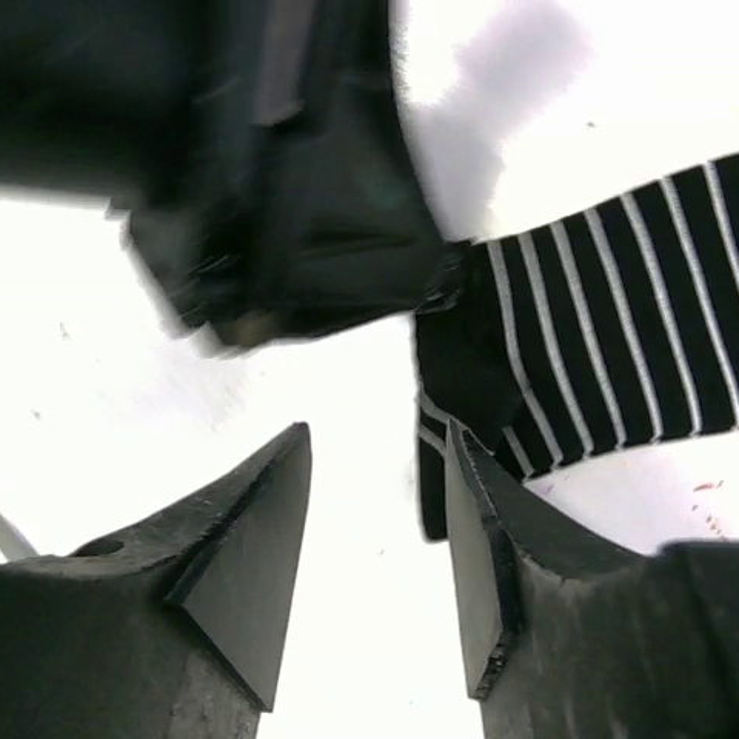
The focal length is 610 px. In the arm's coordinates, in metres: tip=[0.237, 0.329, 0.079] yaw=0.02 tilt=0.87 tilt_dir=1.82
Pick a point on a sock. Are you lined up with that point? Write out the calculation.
Sock: at (662, 331)
Where the gripper would land if lowered straight down: (431, 414)
Gap right in the image ≈ 0.075 m
Gap up in the image ≈ 0.028 m
Image right, in the arm's axes = (cos(yaw), sin(yaw)) = (cos(0.02), sin(0.02)) = (1.000, 0.020)
Image up, in the arm's axes = (-sin(yaw), cos(yaw)) = (-0.020, 1.000)
Move = gap right · image right + gap up · image up = 0.075 · (1.000, 0.020) + 0.028 · (-0.020, 1.000) = (0.074, 0.030) m
Target = tip + move = (0.237, 0.329) + (0.074, 0.030) = (0.311, 0.359) m
Length of the move = √(0.074² + 0.030²) = 0.080 m
Lined up (within 0.02 m)? 0.080 ≥ 0.02, so no
